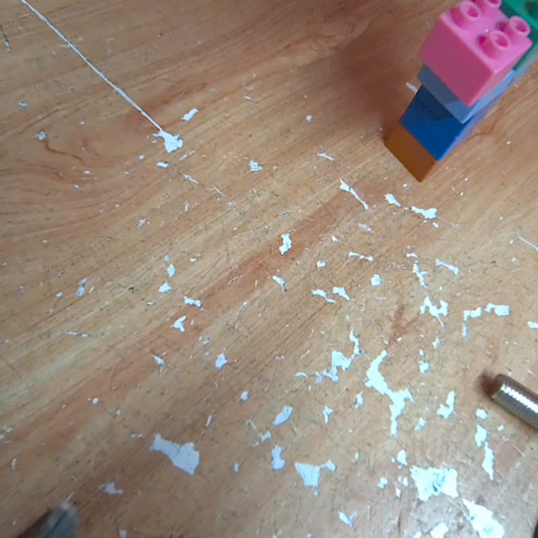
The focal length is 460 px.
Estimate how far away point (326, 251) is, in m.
0.235
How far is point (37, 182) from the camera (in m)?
0.204
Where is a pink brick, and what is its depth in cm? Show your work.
Position in the image: (478, 41)
Opposite edges: (445, 13), (506, 74)
Span in the image = √((506 - 445)² + (74 - 13)²) = 86 px
Actual span ≈ 3.7 cm
Distance from the camera = focal length × actual span / span in the image = 460 × 3.7 / 86 = 19.8 cm
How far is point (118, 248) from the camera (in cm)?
20.2
